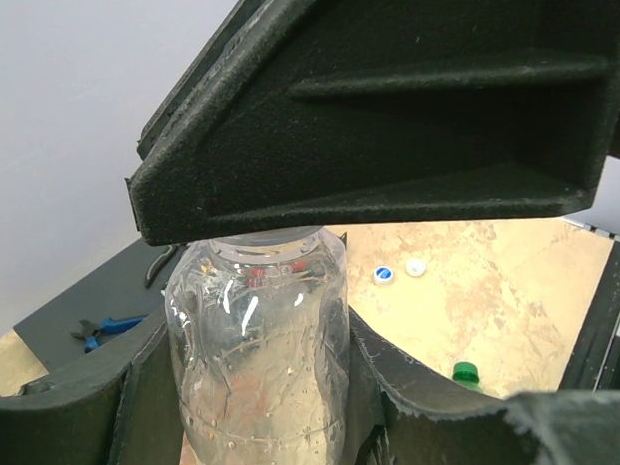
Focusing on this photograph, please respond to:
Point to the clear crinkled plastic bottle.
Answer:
(255, 320)

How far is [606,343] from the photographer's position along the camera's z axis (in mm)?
621

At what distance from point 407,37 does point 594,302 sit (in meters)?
0.738

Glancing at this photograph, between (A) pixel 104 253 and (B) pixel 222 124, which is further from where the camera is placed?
(A) pixel 104 253

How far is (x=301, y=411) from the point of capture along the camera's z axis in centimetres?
10.0

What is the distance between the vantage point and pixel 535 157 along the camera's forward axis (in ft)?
0.286

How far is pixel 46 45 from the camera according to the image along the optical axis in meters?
0.542

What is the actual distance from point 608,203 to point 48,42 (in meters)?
0.930

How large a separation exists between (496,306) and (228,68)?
26.85 inches

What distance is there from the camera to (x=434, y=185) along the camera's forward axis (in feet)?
0.281

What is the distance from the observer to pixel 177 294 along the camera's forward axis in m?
0.102

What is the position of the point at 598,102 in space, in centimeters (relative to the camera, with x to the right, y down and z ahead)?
(4.9, -2.2, 7.6)

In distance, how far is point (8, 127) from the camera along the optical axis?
0.547 metres

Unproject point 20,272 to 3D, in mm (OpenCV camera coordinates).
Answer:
(-446, 62, 633)

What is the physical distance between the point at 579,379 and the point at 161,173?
66.7 centimetres

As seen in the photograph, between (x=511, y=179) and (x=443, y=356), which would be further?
(x=443, y=356)

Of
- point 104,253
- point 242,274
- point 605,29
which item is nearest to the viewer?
point 605,29

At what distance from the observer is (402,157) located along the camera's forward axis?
0.084 metres
